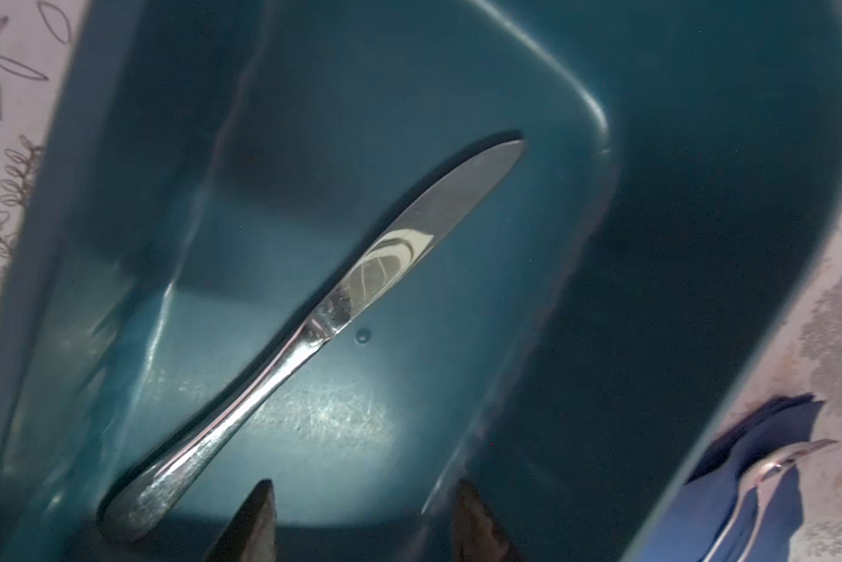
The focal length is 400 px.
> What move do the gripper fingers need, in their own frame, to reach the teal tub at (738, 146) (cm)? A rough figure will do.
Right: 11cm, up: 7cm and forward: 5cm.
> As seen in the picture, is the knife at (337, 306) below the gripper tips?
No.
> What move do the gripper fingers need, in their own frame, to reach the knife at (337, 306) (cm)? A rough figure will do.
Left: 1cm, up: 2cm and forward: 6cm.
